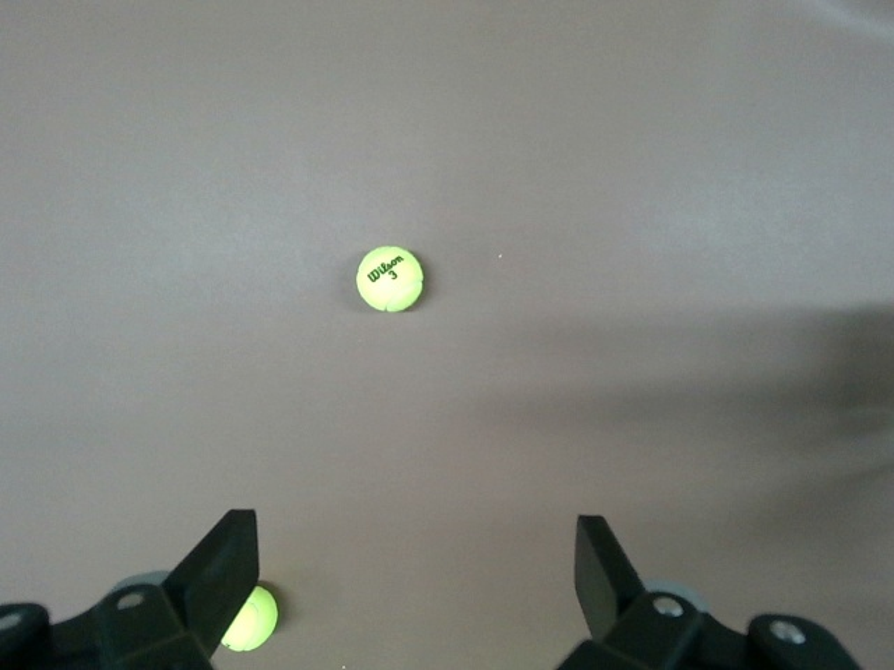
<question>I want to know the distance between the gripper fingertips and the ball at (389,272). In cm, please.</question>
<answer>40.6 centimeters from the fingertips.</answer>
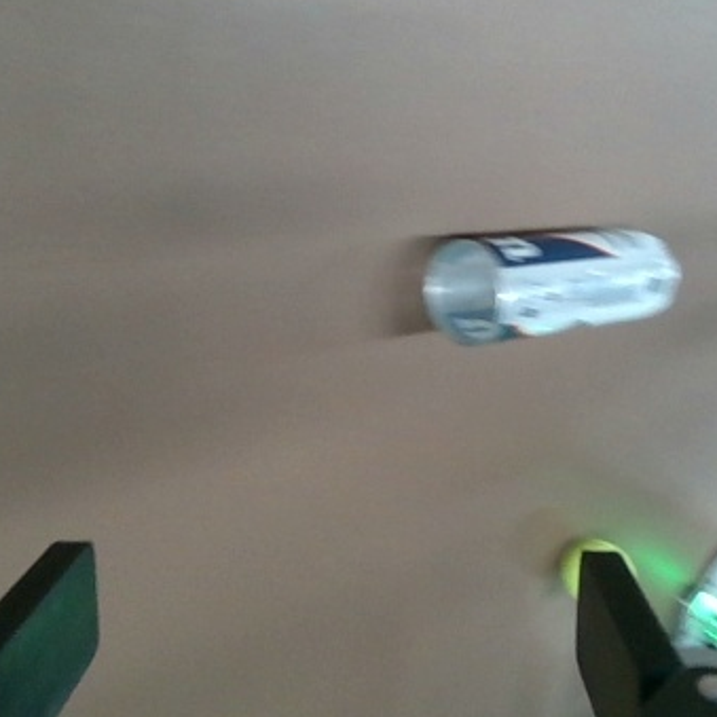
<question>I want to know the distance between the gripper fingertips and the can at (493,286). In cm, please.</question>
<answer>40.9 centimeters from the fingertips.</answer>
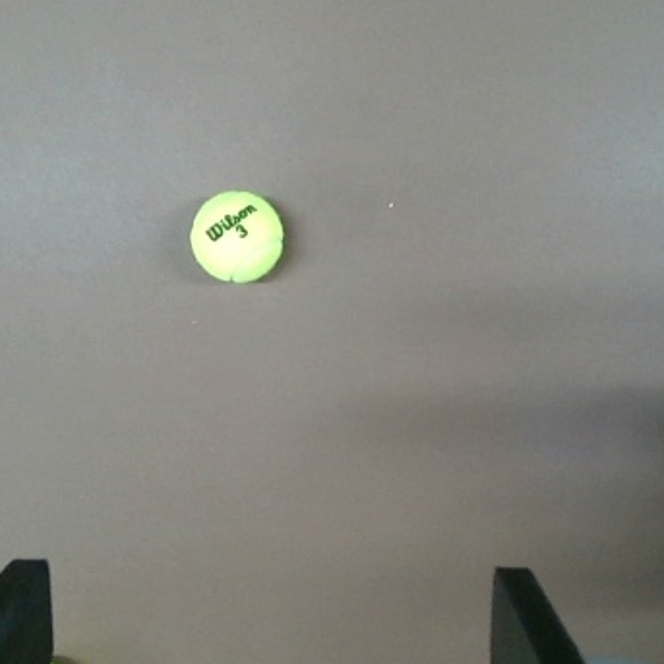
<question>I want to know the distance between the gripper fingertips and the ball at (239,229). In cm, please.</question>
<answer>40.3 centimeters from the fingertips.</answer>
